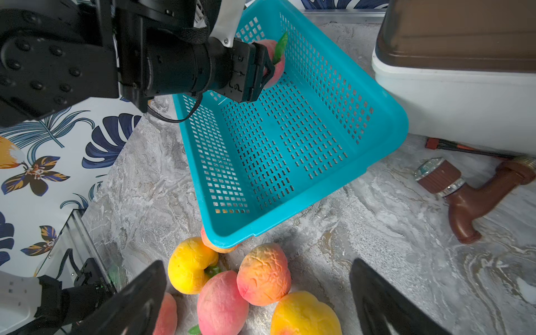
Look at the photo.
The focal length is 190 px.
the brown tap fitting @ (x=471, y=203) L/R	Right.
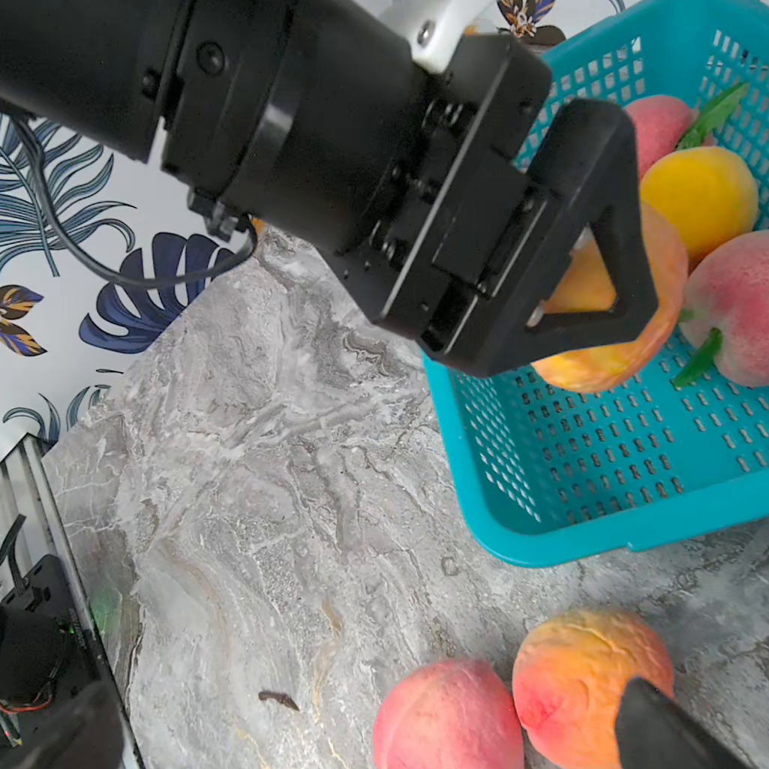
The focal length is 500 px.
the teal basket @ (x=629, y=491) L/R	Right.
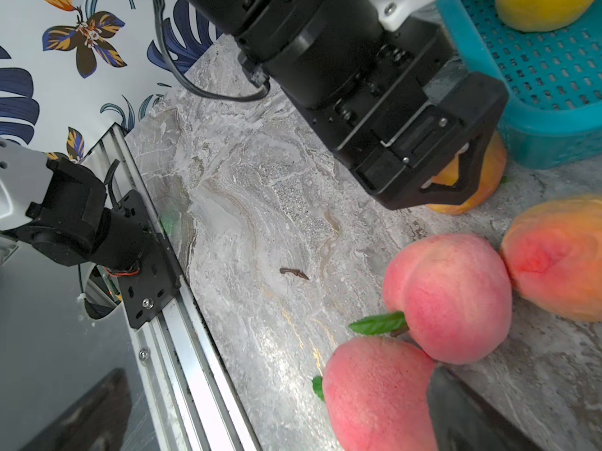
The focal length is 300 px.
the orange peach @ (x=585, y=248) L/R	Right.
